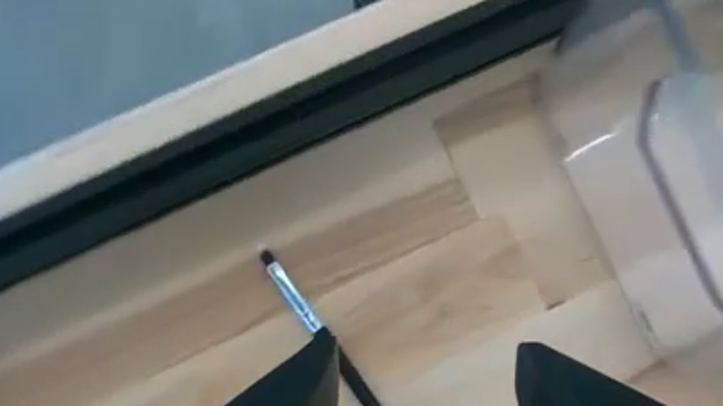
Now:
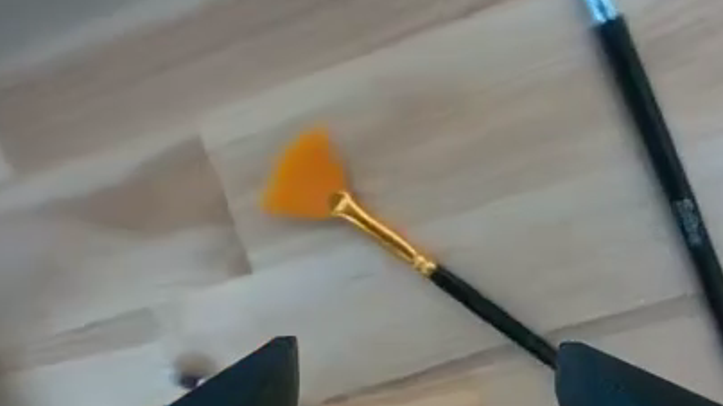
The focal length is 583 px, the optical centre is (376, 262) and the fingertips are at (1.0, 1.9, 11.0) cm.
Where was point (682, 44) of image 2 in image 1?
[365, 337]
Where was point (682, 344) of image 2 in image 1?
out of view
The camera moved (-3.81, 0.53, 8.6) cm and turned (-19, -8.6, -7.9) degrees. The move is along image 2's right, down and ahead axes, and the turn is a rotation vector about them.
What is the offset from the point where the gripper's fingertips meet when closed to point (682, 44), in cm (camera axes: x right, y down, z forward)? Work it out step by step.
In image 1: (365, 337)
Lens distortion: small
Corrected for the turn = (365, 337) rotated by (19, 8.6, 7.9) degrees = (457, 146)
Parallax in x = 457 - 682 = -225 px
Pixels from centre = 457 - 376 = 81 px
Depth = (focal length · move right - pixels from centre · move ahead) / parallax = (583 · (-3.81) - 81 · 8.6) / (-225) = (-2221.23 - 696.6) / (-225) = -2917.83 / (-225) = 13.0 cm
Right of the camera = (x - centre x) · depth / focal length = (682 - 376) · 13.0 / 583 = 6.8 cm
Down from the camera = (y - centre y) · depth / focal length = (44 - 262) · 13.0 / 583 = -4.9 cm
Offset = (right, down, depth) - fingertips = (6.8, -4.9, 13.0) - (1.0, 1.9, 11.0) = (5.8, -6.8, 2.0) cm
Between the fingers? no
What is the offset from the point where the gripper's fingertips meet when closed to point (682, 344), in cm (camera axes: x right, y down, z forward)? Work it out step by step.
In image 1: out of view, so can't triangulate
Depth by eye ≈ 14.8 cm
Right of the camera = (x - centre x) · depth / focal length = (682 - 376) · 14.8 / 583 = 7.8 cm
Down from the camera = (y - centre y) · depth / focal length = (344 - 262) · 14.8 / 583 = 2.1 cm
Offset = (right, down, depth) - fingertips = (7.8, 2.1, 14.8) - (1.0, 1.9, 11.0) = (6.8, 0.2, 3.8) cm
Between the fingers? no
